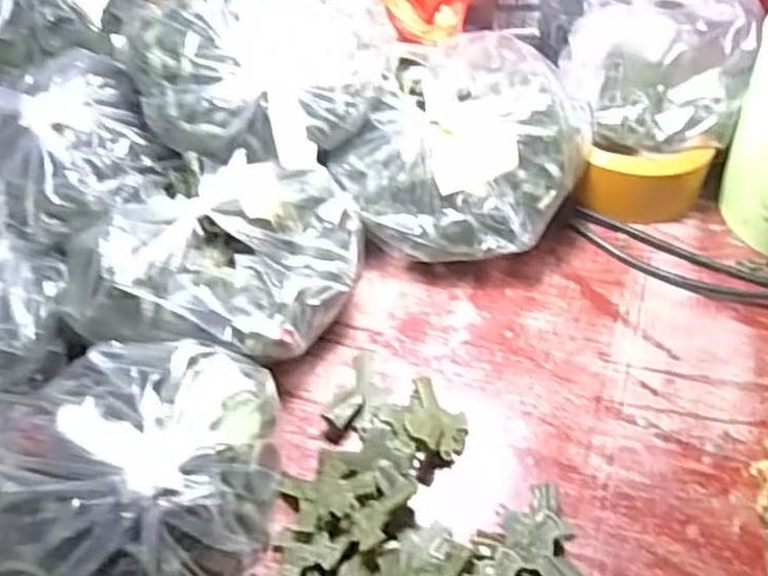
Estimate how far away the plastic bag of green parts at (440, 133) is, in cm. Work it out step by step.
Edge pixels: (327, 157), (585, 157)
Actual size: about 15.0 cm
Apparent size = 585 - 327 = 258 px
Focal length: about 730 px
Distance = focal length * actual size / apparent size = 730 * 15.0 / 258 = 42.4 cm
